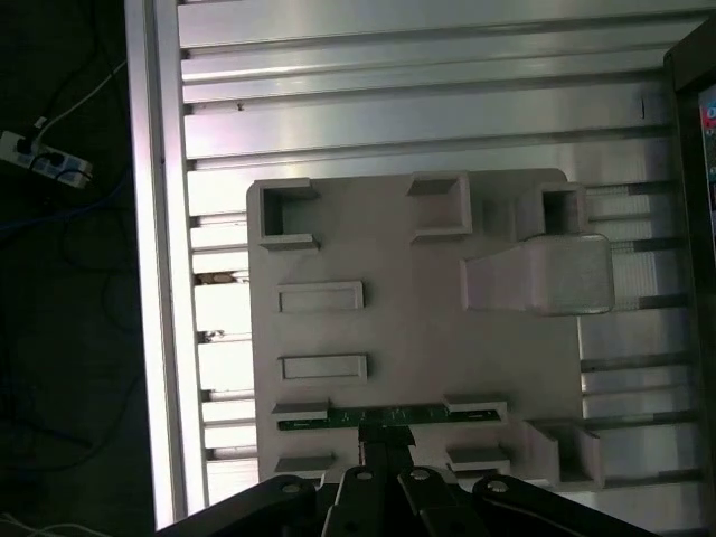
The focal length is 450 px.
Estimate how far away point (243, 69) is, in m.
0.31
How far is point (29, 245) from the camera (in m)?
1.12
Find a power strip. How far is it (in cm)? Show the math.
Pixel: (43, 167)
Opposite edges: (38, 172), (49, 146)
Span in the image = √((49 - 38)² + (172 - 146)²) = 28 px
Real span ≈ 7.1 cm
Depth = focal length · real span / span in the image = 450 · 7.1 / 28 = 114.1 cm
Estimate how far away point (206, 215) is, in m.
0.31
